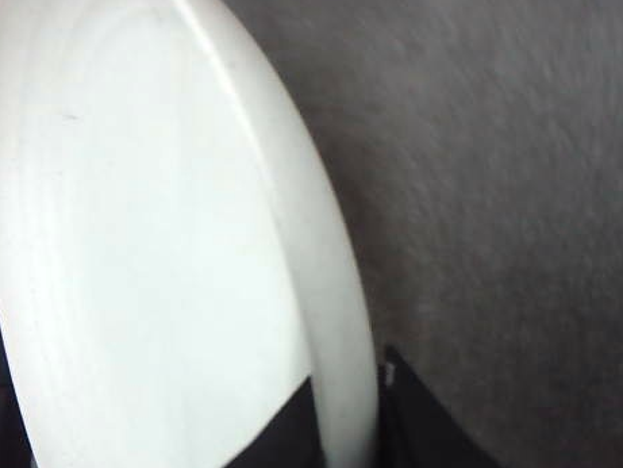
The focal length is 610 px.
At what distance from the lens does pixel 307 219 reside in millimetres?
89

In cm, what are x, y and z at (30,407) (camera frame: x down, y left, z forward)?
(6.6, 10.6, 24.5)

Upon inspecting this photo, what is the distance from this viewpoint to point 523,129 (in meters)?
0.16

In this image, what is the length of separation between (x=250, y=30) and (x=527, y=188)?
12.7cm

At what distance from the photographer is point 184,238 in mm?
184

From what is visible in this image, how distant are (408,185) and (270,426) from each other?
110 mm

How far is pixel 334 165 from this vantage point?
0.21 metres

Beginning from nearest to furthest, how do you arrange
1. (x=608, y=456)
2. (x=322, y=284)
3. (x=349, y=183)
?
(x=322, y=284)
(x=608, y=456)
(x=349, y=183)

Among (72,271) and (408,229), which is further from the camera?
(72,271)

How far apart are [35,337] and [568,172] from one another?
7.98 inches

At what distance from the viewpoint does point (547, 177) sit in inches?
6.29

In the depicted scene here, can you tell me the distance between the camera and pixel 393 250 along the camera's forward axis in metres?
0.19

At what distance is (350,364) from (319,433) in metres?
0.01

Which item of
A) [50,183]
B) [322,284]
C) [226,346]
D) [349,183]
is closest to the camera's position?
[322,284]

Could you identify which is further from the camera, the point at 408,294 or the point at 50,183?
the point at 50,183

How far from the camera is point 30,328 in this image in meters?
0.25

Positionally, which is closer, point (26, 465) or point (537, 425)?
point (537, 425)

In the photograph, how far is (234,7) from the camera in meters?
0.24

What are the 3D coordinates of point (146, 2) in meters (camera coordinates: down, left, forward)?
(-0.056, 0.040, 0.152)

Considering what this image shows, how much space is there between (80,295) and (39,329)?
22mm

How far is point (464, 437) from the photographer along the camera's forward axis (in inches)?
3.55

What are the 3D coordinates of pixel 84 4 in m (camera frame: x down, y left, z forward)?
(-0.063, 0.062, 0.175)
